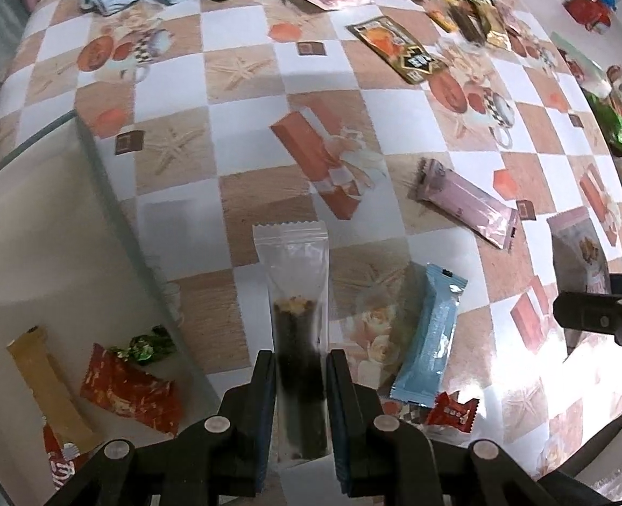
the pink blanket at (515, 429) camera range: No pink blanket visible.
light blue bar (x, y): (431, 336)
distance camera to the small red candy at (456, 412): 20.8cm.
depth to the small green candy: 18.2cm.
